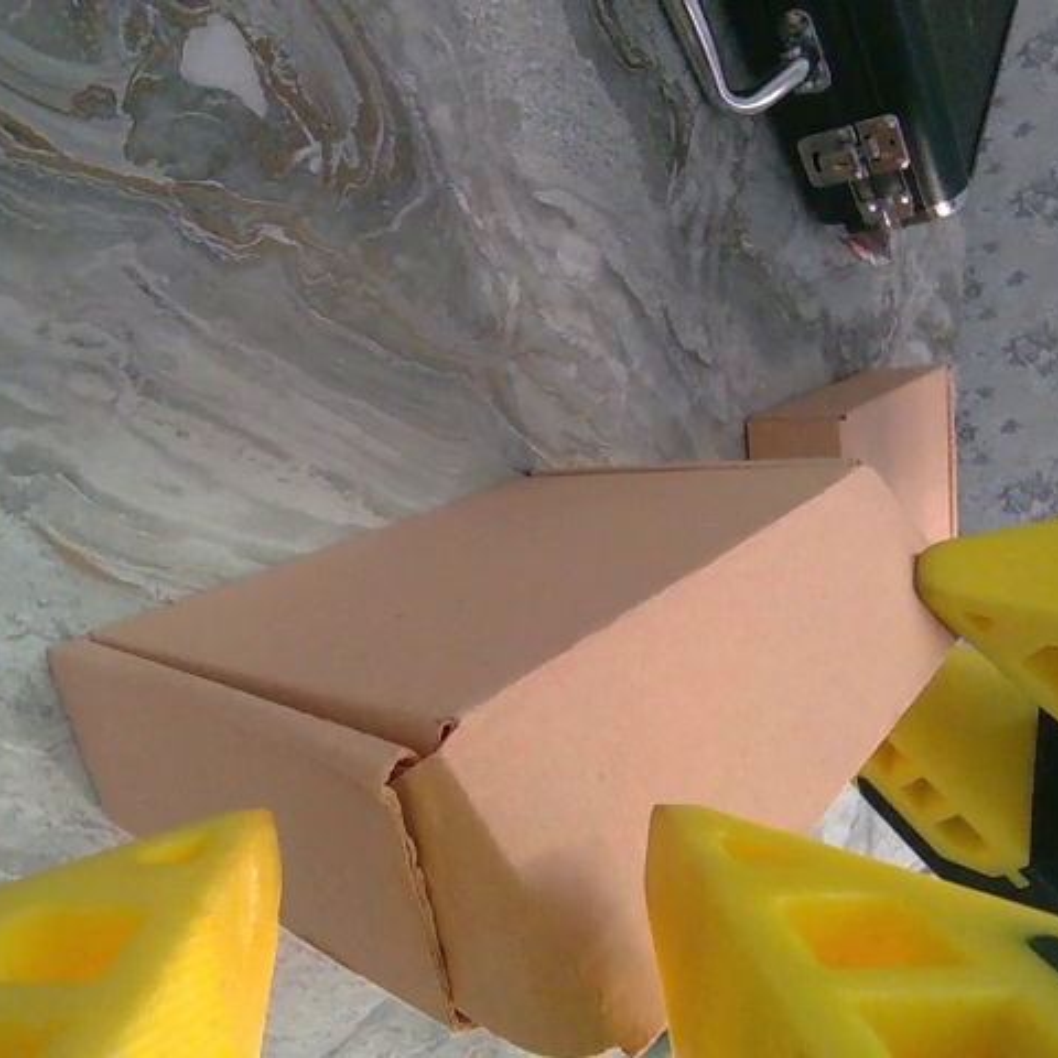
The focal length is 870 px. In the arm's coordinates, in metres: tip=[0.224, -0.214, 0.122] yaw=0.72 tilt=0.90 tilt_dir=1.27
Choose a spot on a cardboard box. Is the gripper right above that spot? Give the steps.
Cardboard box: at (463, 695)
Spot straight below the gripper: (338, 811)
Offset right in the image ~ 0.015 m
Offset up in the image ~ 0.013 m
Image right, in the arm's axes = (cos(yaw), sin(yaw)) = (cos(0.72), sin(0.72)) = (0.752, 0.659)
Image up, in the arm's axes = (-sin(yaw), cos(yaw)) = (-0.659, 0.752)
Move = offset right * image right + offset up * image up = 0.015 * (0.752, 0.659) + 0.013 * (-0.659, 0.752) = (0.003, 0.020) m
New position = tip + move = (0.224, -0.214) + (0.003, 0.020) = (0.227, -0.194) m
Length of the move = sqrt(0.003**2 + 0.020**2) = 0.02022 m
Lined up (within 0.02 m)? 0.02022 >= 0.02, so no
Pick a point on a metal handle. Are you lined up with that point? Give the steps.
Metal handle: at (805, 71)
Spot straight below the gripper: (338, 811)
Offset right in the image ~ 0.273 m
Offset up in the image ~ 0.209 m
Image right, in the arm's axes = (cos(yaw), sin(yaw)) = (cos(0.72), sin(0.72)) = (0.752, 0.659)
Image up, in the arm's axes = (-sin(yaw), cos(yaw)) = (-0.659, 0.752)
Move = offset right * image right + offset up * image up = 0.273 * (0.752, 0.659) + 0.209 * (-0.659, 0.752) = (0.068, 0.337) m
New position = tip + move = (0.224, -0.214) + (0.068, 0.337) = (0.292, 0.123) m
Length of the move = sqrt(0.068**2 + 0.337**2) = 0.344 m
Lined up (within 0.02 m)? 0.344 >= 0.02, so no
